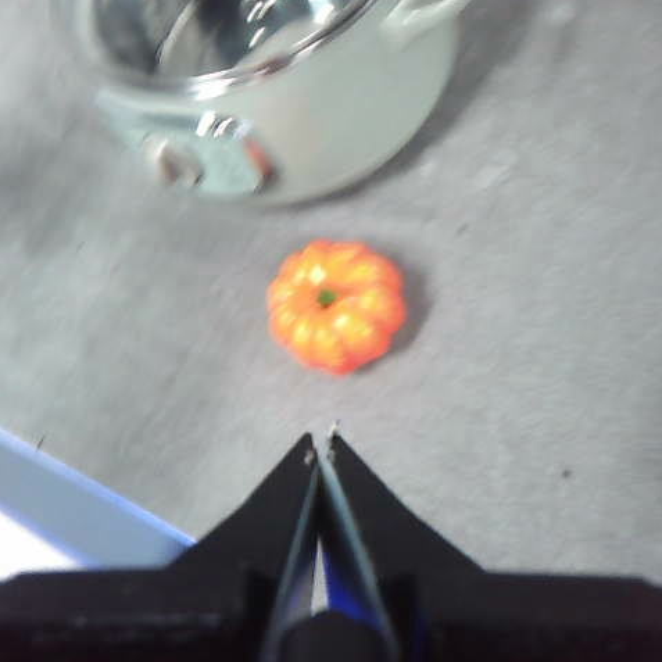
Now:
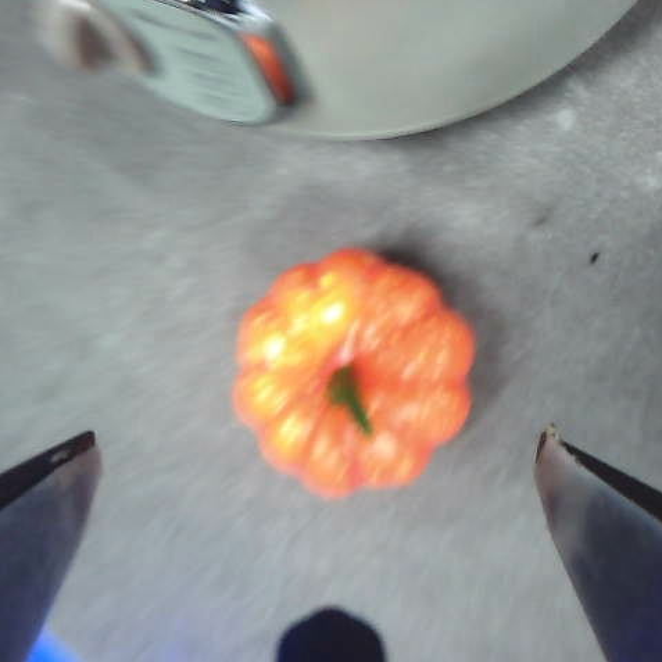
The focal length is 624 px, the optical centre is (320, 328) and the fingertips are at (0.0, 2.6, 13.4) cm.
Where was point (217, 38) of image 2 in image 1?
[229, 144]
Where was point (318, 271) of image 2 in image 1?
[302, 251]
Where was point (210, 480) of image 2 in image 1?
[270, 408]
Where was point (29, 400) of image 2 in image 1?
[156, 392]
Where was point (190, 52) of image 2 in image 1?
[218, 156]
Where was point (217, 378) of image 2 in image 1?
[264, 350]
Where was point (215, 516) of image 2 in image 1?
[277, 427]
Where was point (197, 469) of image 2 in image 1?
[261, 404]
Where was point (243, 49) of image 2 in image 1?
[241, 147]
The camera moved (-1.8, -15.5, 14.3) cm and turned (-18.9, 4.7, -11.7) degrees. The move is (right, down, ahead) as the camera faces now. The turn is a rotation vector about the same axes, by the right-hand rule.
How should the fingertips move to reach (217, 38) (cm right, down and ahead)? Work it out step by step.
In image 1: (229, 144)
Lens distortion: small
With the camera's turn undone = (229, 144) rotated by (18.9, -4.7, 11.7) degrees = (225, -143)
Parallax in y = -143 - 38 = -181 px
Pixels from centre = -143 - 328 = -471 px
Depth = (focal length · move down - pixels from centre · move ahead) / parallax = (624 · (-15.5) - (-471) · 14.3) / (-181) = (-9672 - (-6735.3)) / (-181) = -2936.7 / (-181) = 16.2 cm
Right of the camera = (x - centre x) · depth / focal length = (217 - 320) · 16.2 / 624 = -2.7 cm
Down from the camera = (y - centre y) · depth / focal length = (38 - 328) · 16.2 / 624 = -7.5 cm
From the fingertips = (right, down, depth) - fingertips = (-2.7, -7.5, 16.2) - (0.0, 2.6, 13.4) = (-2.7, -10.1, 2.8) cm
If I closed now, would that point be between the fingertips? no
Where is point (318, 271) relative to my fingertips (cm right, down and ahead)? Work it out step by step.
In image 1: (302, 251)
Lens distortion: small
With the camera's turn undone = (302, 251) rotated by (18.9, -4.7, 11.7) degrees = (286, 17)
Parallax in y = 17 - 271 = -254 px
Pixels from centre = 17 - 328 = -311 px
Depth = (focal length · move down - pixels from centre · move ahead) / parallax = (624 · (-15.5) - (-311) · 14.3) / (-254) = (-9672 - (-4447.3)) / (-254) = -5224.7 / (-254) = 20.6 cm
Right of the camera = (x - centre x) · depth / focal length = (318 - 320) · 20.6 / 624 = -0.1 cm
Down from the camera = (y - centre y) · depth / focal length = (271 - 328) · 20.6 / 624 = -1.9 cm
From the fingertips = (right, down, depth) - fingertips = (-0.1, -1.9, 20.6) - (0.0, 2.6, 13.4) = (-0.1, -4.5, 7.2) cm
If I closed now, would that point be between the fingertips? no
